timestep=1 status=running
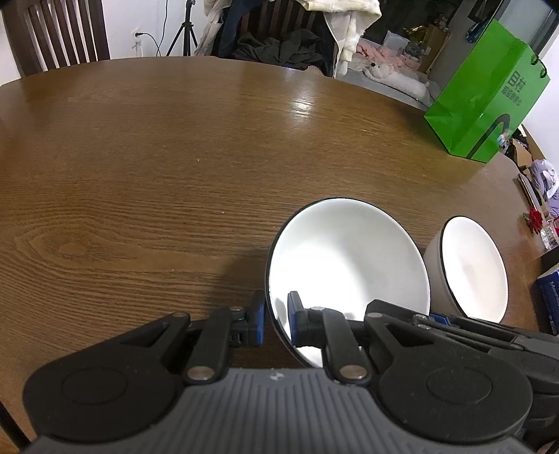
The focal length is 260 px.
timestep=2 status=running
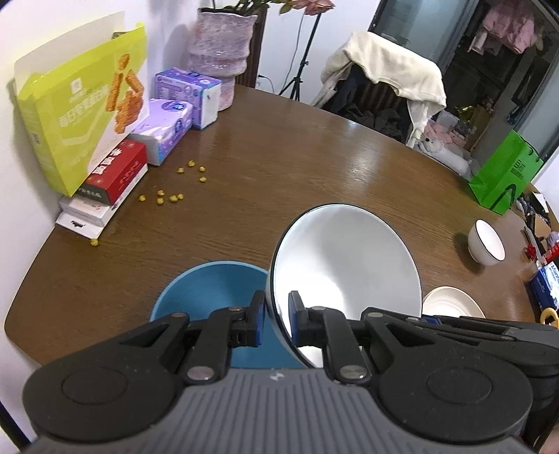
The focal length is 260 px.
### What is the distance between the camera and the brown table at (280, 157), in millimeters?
~499 mm.

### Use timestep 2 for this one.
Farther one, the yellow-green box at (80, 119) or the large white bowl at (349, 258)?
The yellow-green box.

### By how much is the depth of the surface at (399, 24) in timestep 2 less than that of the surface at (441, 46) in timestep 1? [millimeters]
967 mm.

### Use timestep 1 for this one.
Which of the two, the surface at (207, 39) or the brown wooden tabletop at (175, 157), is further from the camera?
The surface at (207, 39).

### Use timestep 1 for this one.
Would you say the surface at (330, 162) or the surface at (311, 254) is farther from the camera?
The surface at (330, 162).

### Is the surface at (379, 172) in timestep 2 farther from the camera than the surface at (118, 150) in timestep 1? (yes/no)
Yes.

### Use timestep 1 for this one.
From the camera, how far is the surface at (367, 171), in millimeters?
~292 mm.

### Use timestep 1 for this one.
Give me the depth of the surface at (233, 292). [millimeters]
~192 mm.

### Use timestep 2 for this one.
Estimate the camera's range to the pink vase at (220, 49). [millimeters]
~416 mm.

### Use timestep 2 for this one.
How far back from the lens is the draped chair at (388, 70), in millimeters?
~1081 mm.

